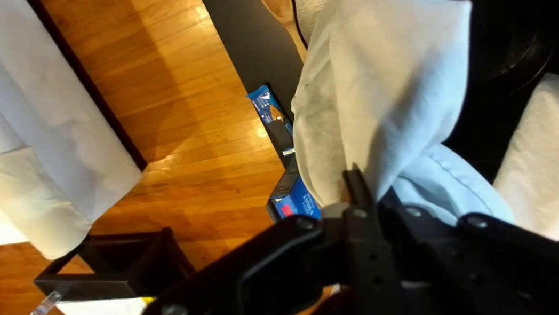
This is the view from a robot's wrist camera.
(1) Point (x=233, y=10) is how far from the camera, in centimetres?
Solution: Roughly 64.7 centimetres.
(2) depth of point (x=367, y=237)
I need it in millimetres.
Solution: It's 110 millimetres away.
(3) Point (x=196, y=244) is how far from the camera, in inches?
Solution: Looks like 94.4 inches.
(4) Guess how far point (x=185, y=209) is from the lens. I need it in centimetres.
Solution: About 223.4 centimetres from the camera.
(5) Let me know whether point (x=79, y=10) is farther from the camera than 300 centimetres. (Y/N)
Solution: N
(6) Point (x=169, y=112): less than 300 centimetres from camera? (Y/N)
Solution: Y
